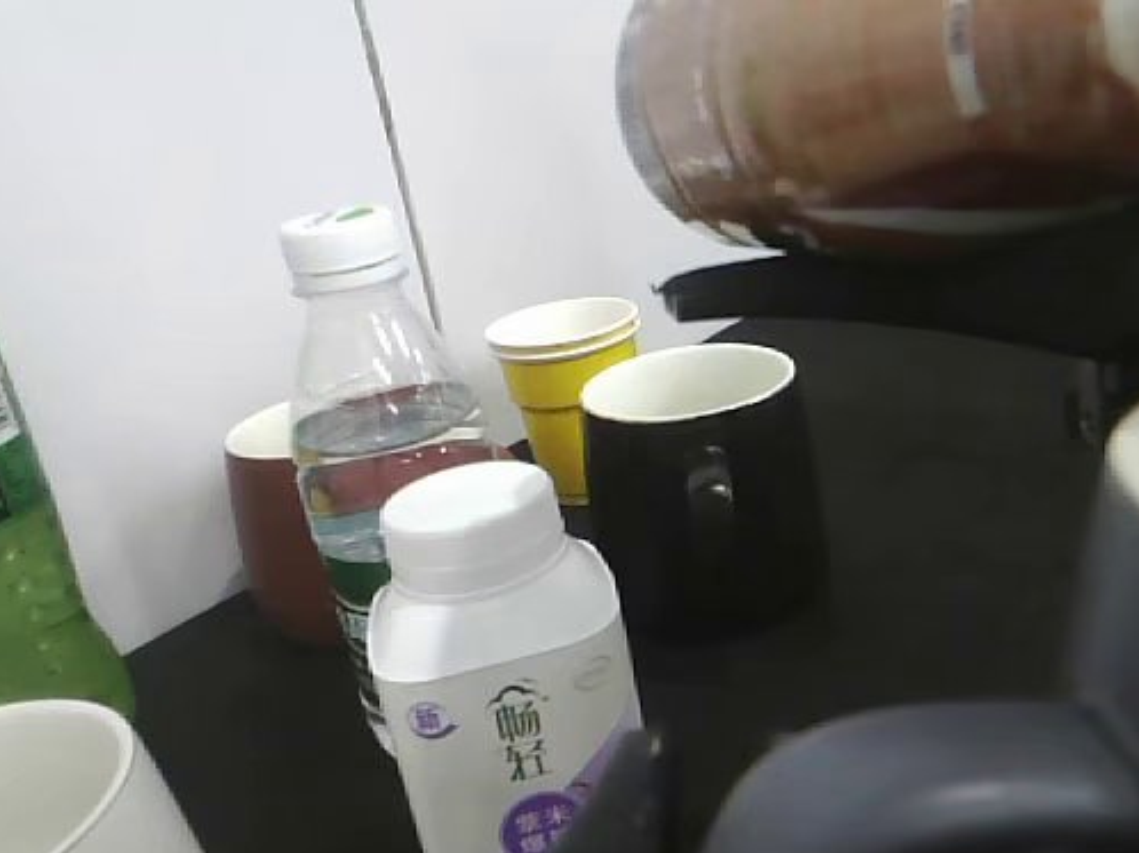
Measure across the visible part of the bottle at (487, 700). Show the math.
Physical size: about 5.2 cm
Endpoints: (392, 725), (629, 663)
Size in pixels = sqrt((629 - 392)^2 + (725 - 663)^2) = 245 px
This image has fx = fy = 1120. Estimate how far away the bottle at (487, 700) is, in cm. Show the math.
Depth = focal length * physical size / size in pixels = 1120 * 5.2 / 245 = 23.8 cm
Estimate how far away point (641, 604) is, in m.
0.400
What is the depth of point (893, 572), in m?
0.424
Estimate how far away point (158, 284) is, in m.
0.450
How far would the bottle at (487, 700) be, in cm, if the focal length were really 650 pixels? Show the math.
Depth = focal length * physical size / size in pixels = 650 * 5.2 / 245 = 13.8 cm
